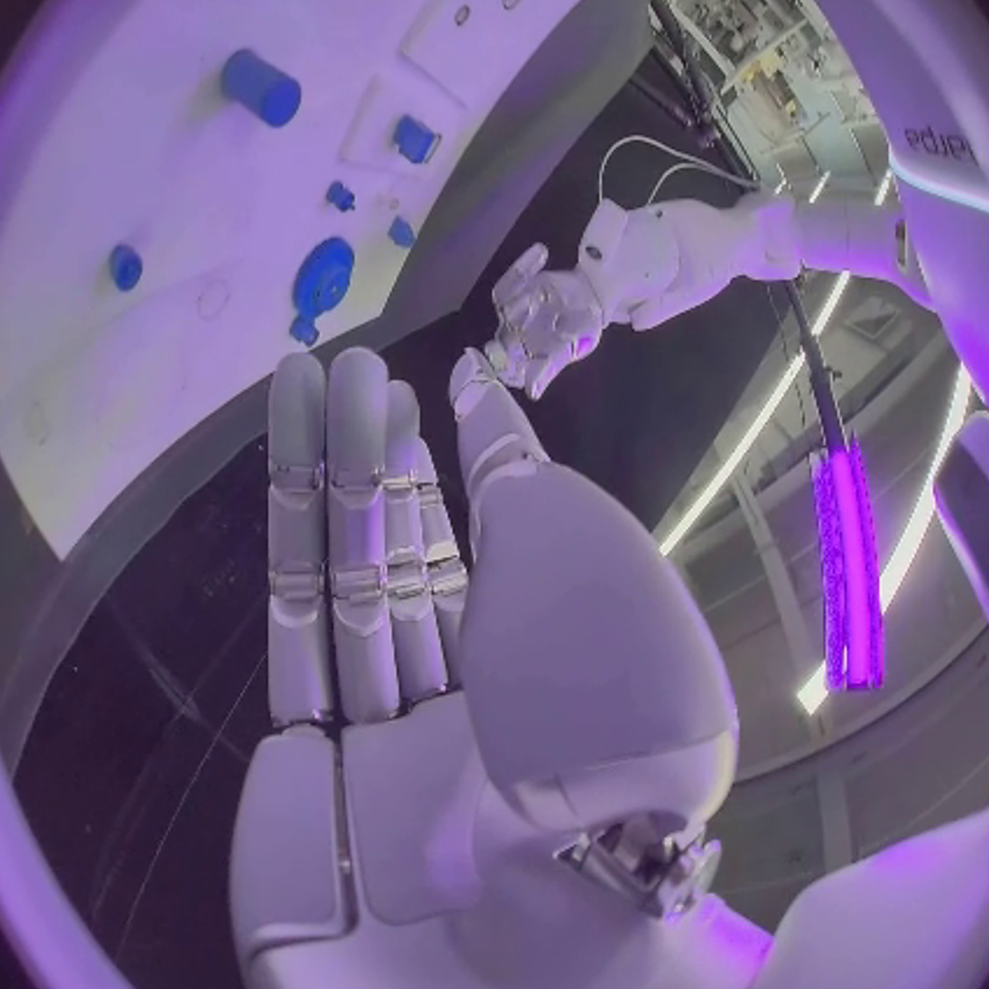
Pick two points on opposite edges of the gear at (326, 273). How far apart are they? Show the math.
True size ≈ 5.8 cm
Edges: (303, 319), (342, 242)
Size in the image = √((342 - 303)² + (319 - 242)²) = 86 px
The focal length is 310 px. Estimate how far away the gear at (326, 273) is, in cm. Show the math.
Depth = focal length · true size / size in the image = 310 · 5.8 / 86 = 20.9 cm
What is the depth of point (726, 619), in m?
2.306
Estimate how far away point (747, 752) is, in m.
1.506
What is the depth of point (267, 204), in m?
0.116
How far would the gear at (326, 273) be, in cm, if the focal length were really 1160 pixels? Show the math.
Depth = focal length · true size / size in the image = 1160 · 5.8 / 86 = 78.2 cm
